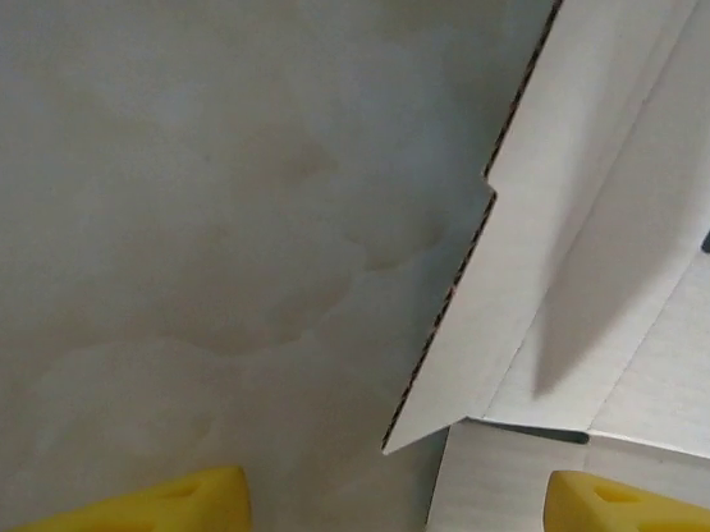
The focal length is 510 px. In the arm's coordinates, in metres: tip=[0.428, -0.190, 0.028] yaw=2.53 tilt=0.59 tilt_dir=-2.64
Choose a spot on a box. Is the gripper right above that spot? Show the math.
Box: pixel (692, 399)
Spot straight below the gripper: (381, 478)
Error right in the image ~ 0.079 m
Error up in the image ~ 0.015 m
Image right, in the arm's axes = (cos(yaw), sin(yaw)) = (cos(2.53), sin(2.53)) = (-0.819, 0.574)
Image up, in the arm's axes = (-sin(yaw), cos(yaw)) = (-0.574, -0.819)
Move = error right * image right + error up * image up = 0.079 * (-0.819, 0.574) + 0.015 * (-0.574, -0.819) = (-0.073, 0.033) m
New position = tip + move = (0.428, -0.190) + (-0.073, 0.033) = (0.355, -0.157) m
Length of the move = sqrt((-0.073)**2 + 0.033**2) = 0.080 m
Lined up (within 0.02 m)? 0.080 >= 0.02, so no
